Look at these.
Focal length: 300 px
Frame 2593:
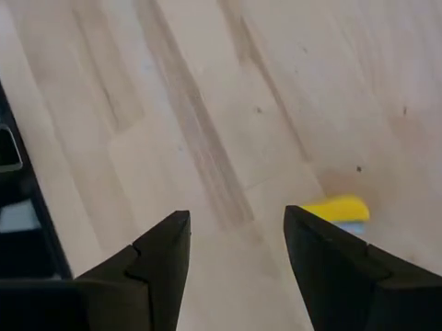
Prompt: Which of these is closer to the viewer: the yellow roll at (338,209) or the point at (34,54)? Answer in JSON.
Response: {"result": "yellow roll at (338,209)"}

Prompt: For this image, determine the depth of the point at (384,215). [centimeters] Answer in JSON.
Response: {"result_cm": 17.2}

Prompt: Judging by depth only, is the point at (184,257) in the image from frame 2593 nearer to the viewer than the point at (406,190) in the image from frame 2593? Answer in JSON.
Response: {"result": true}

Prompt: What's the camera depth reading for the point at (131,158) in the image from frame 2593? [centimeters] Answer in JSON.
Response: {"result_cm": 23.3}

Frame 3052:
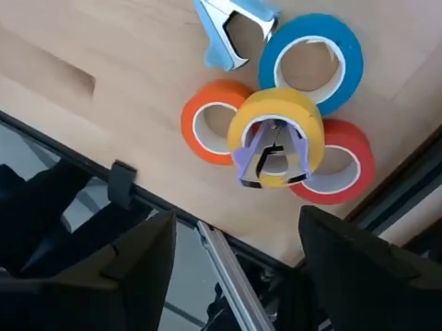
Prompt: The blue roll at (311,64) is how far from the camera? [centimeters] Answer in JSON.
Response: {"result_cm": 20.4}

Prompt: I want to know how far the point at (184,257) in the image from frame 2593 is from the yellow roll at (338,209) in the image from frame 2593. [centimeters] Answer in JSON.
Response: {"result_cm": 11.3}

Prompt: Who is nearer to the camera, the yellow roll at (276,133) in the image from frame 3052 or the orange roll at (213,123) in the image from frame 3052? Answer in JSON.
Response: {"result": "yellow roll"}

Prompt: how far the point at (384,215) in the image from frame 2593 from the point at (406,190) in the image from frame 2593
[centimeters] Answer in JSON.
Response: {"result_cm": 1.8}

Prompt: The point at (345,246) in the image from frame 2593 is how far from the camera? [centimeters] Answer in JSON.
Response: {"result_cm": 7.4}

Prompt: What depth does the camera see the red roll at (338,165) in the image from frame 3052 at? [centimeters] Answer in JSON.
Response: {"result_cm": 23.7}

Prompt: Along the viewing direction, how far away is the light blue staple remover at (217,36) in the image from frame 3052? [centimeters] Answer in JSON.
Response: {"result_cm": 19.1}

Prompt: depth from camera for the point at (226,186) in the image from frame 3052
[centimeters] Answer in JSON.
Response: {"result_cm": 28.0}

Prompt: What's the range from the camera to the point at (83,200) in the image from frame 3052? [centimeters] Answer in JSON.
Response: {"result_cm": 131.4}

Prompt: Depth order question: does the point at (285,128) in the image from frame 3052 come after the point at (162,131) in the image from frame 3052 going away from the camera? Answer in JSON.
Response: {"result": false}

